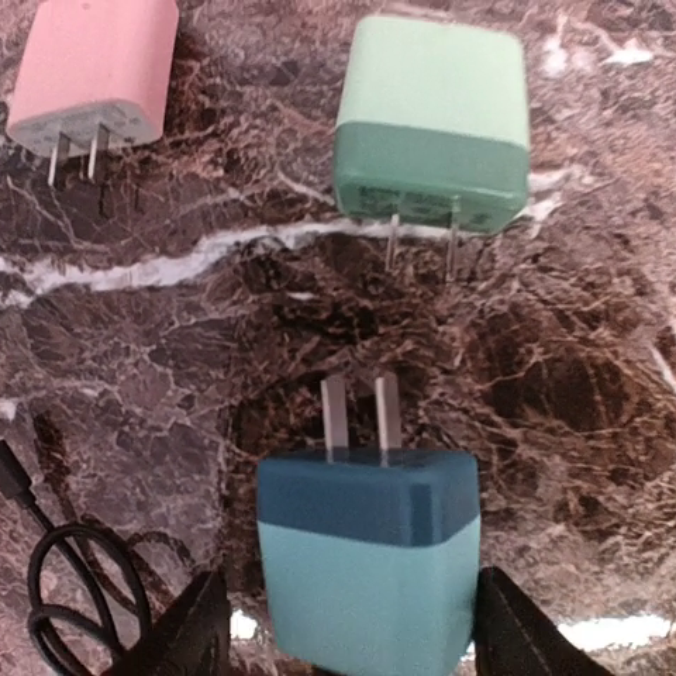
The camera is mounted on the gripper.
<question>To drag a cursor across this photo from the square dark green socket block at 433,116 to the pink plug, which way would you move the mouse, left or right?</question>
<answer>left</answer>
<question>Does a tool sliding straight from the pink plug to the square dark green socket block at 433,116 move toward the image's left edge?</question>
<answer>no</answer>
